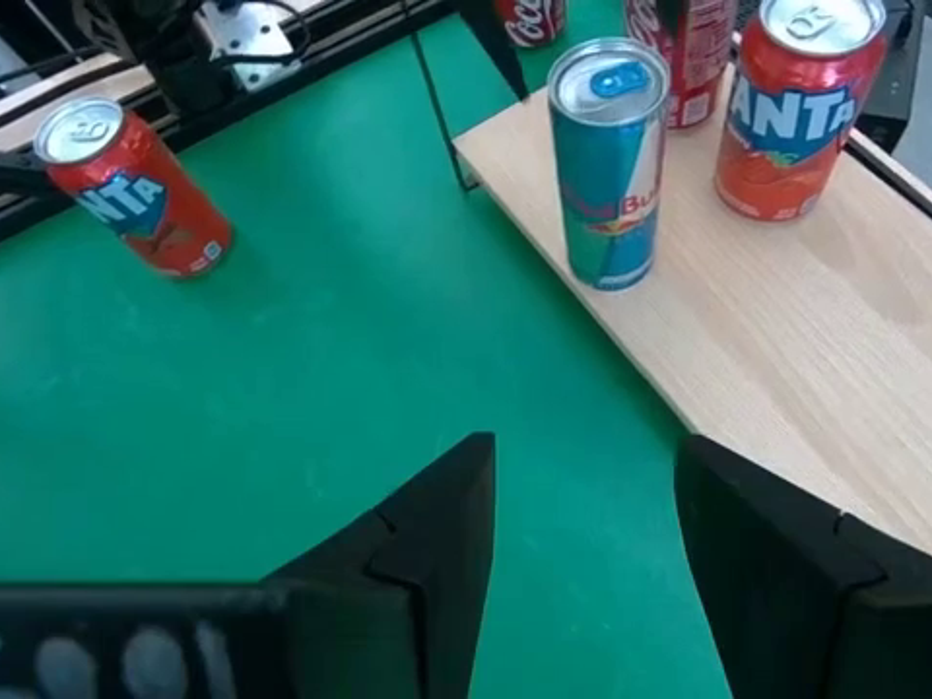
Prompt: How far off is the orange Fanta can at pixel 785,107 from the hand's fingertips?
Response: 25.9 cm away.

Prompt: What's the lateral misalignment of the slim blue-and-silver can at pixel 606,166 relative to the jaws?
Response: Should be 2.5 cm to the right.

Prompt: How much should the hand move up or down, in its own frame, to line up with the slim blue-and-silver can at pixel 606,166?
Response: That's 3.5 cm up, gripper frame.

